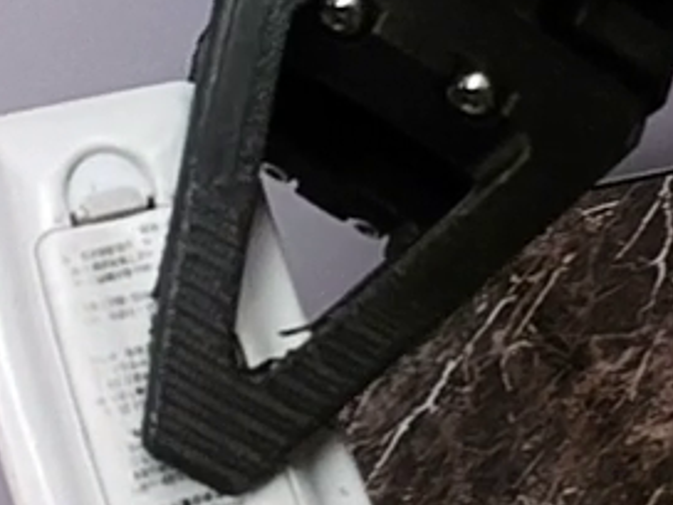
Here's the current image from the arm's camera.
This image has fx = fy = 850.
The nearer to the camera, of the point at <580, 501> and the point at <218, 236>, is the point at <218, 236>.
For the point at <364, 402> versus the point at <236, 211>, the deeper object is the point at <364, 402>.
Between the point at <236, 211> and the point at <580, 501>, the distance is 19.4 in.
In the real scene, the point at <218, 236> and the point at <364, 402> are separated by 27.2 in, point to point.
The z-distance from the camera to the point at <124, 402> is 4.2 in.
